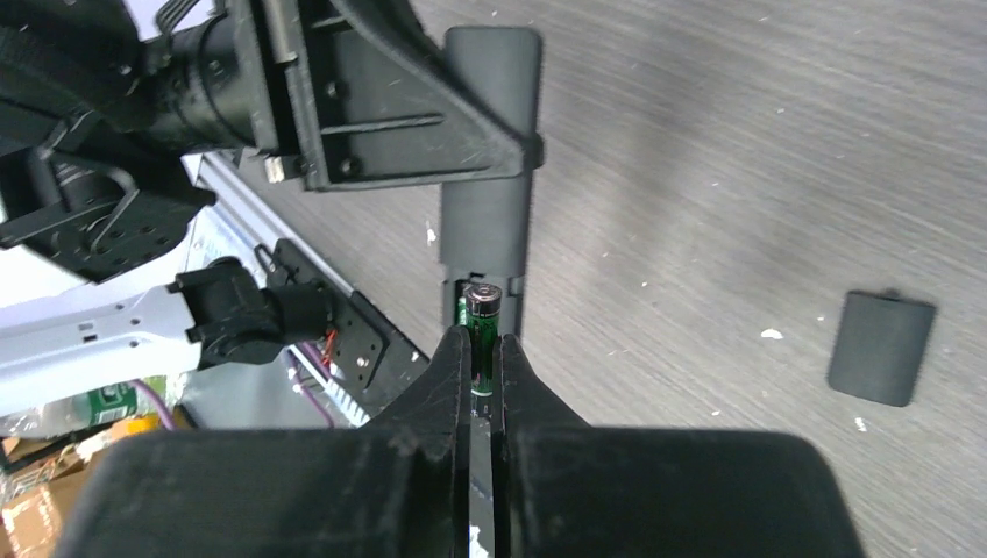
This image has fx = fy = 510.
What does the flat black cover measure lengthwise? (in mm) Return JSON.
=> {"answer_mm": 61}
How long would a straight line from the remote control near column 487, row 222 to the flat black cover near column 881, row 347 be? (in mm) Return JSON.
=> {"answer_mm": 228}
